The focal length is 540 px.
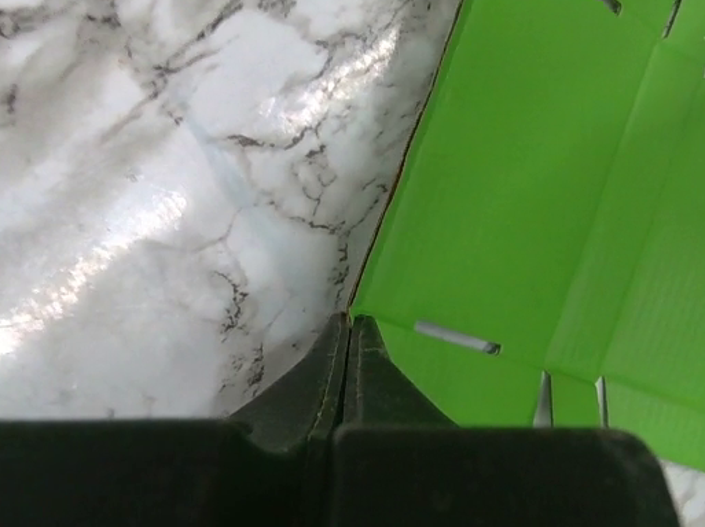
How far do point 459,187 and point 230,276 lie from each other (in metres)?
0.076

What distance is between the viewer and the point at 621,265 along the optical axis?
190mm

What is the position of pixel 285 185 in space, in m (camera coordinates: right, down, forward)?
(-0.021, -0.024, 0.167)

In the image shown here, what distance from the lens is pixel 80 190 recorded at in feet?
0.512

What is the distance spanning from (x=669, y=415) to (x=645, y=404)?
0.012 metres

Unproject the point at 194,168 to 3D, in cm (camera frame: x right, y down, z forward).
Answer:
(-4.7, -2.8, 16.1)

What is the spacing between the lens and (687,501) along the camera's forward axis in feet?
0.674

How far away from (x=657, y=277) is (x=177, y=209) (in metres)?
0.169

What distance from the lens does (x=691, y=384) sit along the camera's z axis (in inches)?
7.83

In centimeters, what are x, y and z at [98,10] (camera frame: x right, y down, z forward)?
(-7.2, -7.2, 15.3)

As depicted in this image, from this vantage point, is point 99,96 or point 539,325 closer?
point 99,96

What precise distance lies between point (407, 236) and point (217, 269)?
5.8 cm

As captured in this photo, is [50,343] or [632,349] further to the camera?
[632,349]

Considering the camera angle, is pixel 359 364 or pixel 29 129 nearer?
pixel 359 364

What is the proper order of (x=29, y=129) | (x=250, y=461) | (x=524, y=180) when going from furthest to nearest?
(x=524, y=180) > (x=29, y=129) > (x=250, y=461)

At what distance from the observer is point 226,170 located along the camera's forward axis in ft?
0.536

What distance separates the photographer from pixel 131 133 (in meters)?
0.158

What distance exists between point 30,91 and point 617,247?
193 millimetres

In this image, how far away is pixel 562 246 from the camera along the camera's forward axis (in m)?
0.182

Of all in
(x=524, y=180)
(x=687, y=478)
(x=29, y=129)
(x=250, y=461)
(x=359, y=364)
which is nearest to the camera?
(x=250, y=461)

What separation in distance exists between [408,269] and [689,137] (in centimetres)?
12.0

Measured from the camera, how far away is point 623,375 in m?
0.193

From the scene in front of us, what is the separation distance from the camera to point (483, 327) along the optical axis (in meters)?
0.176
